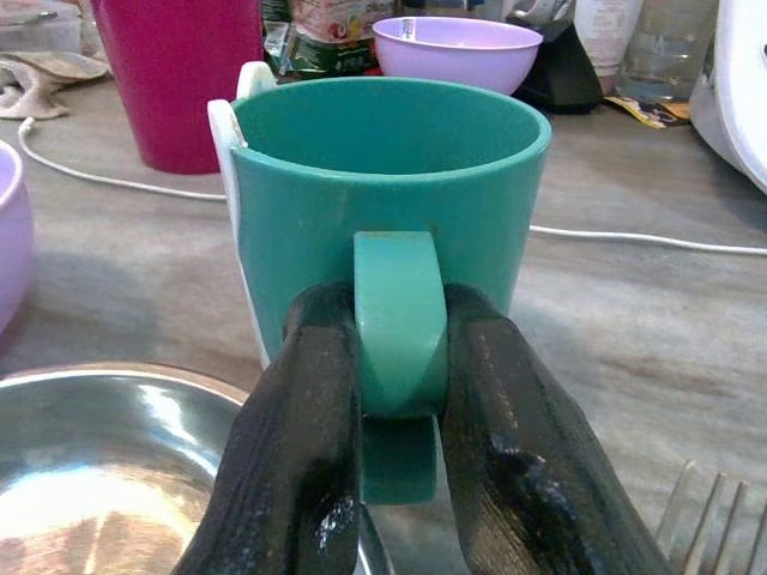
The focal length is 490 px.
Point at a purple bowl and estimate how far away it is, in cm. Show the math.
Position in the image: (440, 54)
Endpoints: (375, 38), (532, 63)
Size in pixels = √((532 - 375)² + (63 - 38)²) = 159 px
Real size ≈ 12.5 cm
Distance = focal length × real size / size in pixels = 490 × 12.5 / 159 = 38.5 cm
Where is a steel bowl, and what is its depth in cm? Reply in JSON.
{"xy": [113, 448], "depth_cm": 13.2}
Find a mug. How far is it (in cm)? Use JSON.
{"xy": [392, 186], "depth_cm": 8.8}
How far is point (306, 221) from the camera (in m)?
0.095
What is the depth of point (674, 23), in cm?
43.3
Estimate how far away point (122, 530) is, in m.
0.124
